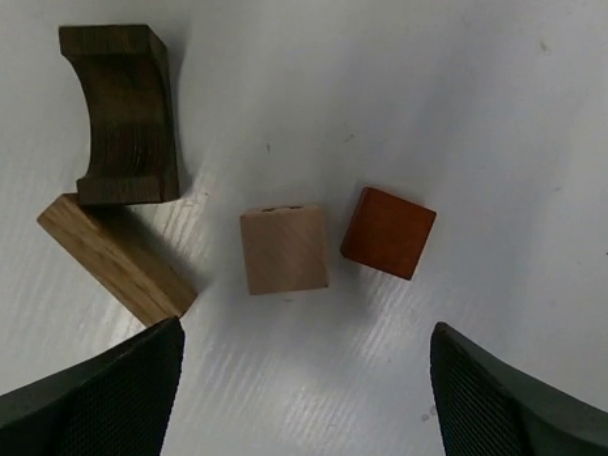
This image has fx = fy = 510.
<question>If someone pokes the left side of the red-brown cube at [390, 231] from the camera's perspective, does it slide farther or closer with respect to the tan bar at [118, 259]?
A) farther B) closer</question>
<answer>A</answer>
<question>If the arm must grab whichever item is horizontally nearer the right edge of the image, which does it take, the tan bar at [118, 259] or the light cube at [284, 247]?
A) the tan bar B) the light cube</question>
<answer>B</answer>
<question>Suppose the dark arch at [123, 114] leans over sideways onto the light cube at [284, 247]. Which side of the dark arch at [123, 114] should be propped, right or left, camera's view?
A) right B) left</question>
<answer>A</answer>
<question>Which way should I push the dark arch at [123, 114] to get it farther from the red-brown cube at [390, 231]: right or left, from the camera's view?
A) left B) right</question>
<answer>A</answer>
